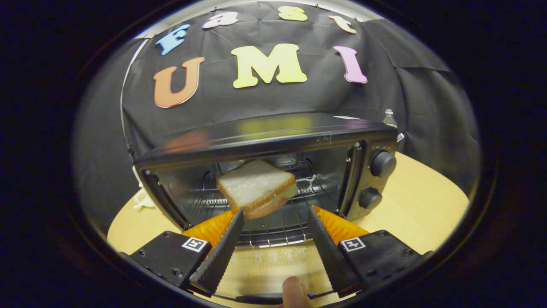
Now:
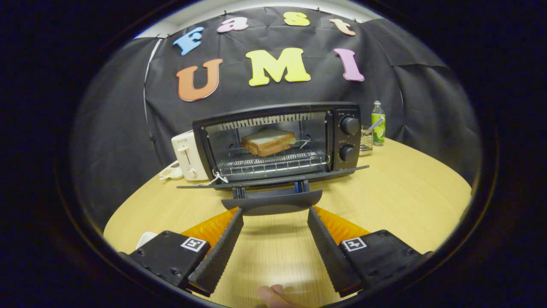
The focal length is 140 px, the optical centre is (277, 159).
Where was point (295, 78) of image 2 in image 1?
[288, 79]
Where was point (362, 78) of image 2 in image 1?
[365, 80]
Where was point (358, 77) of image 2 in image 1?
[361, 79]
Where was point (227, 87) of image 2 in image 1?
[208, 89]
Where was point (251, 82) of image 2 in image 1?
[236, 83]
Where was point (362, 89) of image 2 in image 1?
[364, 92]
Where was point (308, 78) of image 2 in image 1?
[304, 78]
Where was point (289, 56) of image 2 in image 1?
[282, 53]
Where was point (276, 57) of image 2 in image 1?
[266, 54]
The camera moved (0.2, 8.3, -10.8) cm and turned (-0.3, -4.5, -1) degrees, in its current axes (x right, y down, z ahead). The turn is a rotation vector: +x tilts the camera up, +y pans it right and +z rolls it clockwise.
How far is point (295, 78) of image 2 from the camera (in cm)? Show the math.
Match in image 1: (288, 79)
Lens distortion: too large to triangulate
Depth by eye ≈ 64.1 cm
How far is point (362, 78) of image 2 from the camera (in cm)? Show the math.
Match in image 1: (365, 80)
Lens distortion: too large to triangulate
Depth by eye ≈ 59.6 cm
